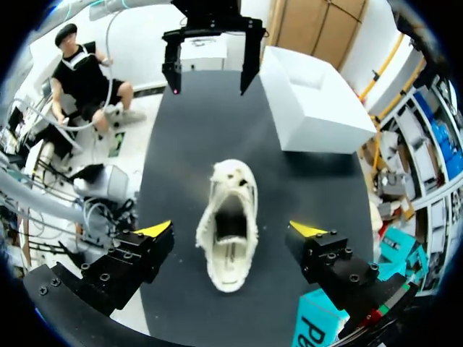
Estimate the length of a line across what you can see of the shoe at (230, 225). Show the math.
Real span ≈ 9.3 cm
Endpoints: (197, 225), (257, 225)
Apparent span = 257 − 197 = 60 px
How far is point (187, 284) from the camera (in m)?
0.25
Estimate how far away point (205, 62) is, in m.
0.86
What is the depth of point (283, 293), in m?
0.25
